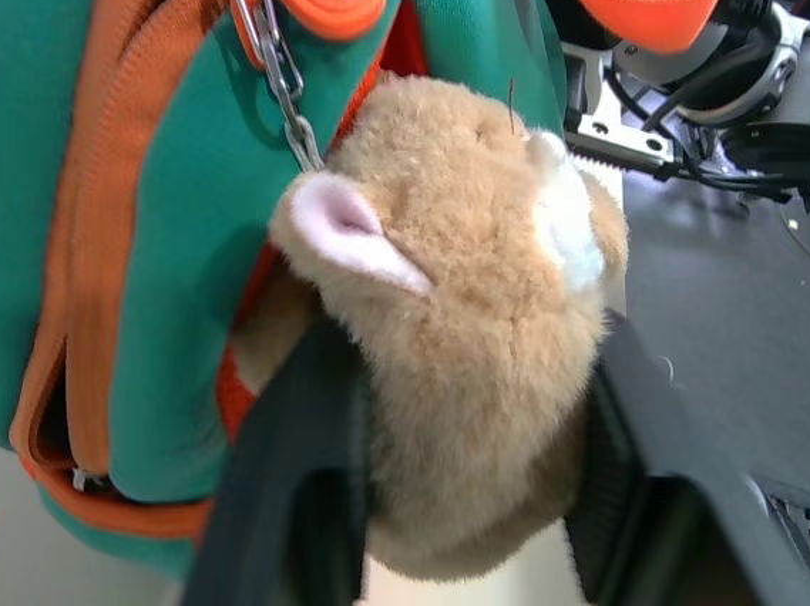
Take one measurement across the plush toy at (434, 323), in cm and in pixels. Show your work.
Real size ≈ 5.4 cm
Edges: (376, 492), (508, 113)
Apparent size = √((508 − 376)² + (492 − 113)²) = 401 px
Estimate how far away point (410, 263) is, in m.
0.07
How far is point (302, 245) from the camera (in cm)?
6.6
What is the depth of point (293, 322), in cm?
8.1
